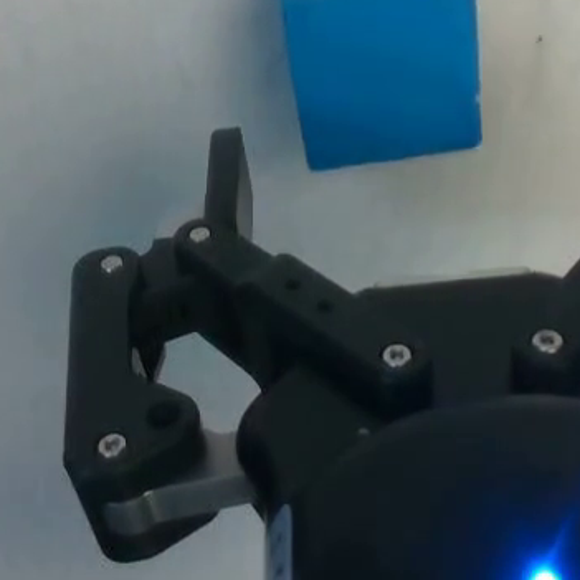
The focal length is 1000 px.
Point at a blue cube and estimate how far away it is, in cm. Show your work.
Position in the image: (377, 38)
Opposite edges: (288, 55), (476, 26)
Apparent size = √((476 − 288)² + (55 − 26)²) = 190 px
True size ≈ 4.8 cm
Depth = focal length × true size ÷ apparent size = 1000 × 4.8 ÷ 190 = 25.3 cm
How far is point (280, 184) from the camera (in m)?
0.34
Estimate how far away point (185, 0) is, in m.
0.30
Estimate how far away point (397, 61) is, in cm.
26.0
